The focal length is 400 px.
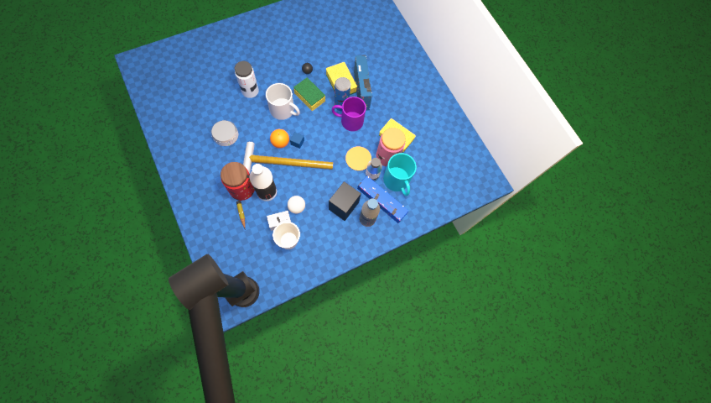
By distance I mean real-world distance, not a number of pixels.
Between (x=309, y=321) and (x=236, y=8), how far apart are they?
5.845 ft

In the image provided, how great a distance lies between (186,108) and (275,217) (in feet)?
1.72

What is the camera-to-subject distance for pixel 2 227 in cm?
182.9

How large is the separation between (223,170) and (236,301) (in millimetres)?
384

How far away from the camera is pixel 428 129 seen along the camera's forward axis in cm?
144.0

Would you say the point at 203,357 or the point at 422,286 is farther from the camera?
the point at 422,286

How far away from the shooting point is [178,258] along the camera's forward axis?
72.35 inches

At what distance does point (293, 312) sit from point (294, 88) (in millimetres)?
973

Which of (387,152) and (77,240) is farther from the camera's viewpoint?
(77,240)

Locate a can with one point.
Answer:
(341, 91)

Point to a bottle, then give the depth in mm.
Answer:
(369, 212), 1192 mm

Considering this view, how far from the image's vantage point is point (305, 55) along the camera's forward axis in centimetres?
150.5

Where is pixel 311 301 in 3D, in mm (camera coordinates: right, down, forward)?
(-199, 452, 1816)

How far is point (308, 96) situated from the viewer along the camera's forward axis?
1.40 meters

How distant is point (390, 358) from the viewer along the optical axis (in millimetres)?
1761

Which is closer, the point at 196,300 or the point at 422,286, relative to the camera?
the point at 196,300

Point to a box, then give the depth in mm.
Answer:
(362, 80), 1377 mm

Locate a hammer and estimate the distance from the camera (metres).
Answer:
(281, 160), 1.336 metres

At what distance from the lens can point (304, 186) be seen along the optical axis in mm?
1339

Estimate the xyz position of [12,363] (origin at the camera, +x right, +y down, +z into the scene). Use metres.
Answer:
(-1.411, 0.668, 1.657)

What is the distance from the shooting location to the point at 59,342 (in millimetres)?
1694
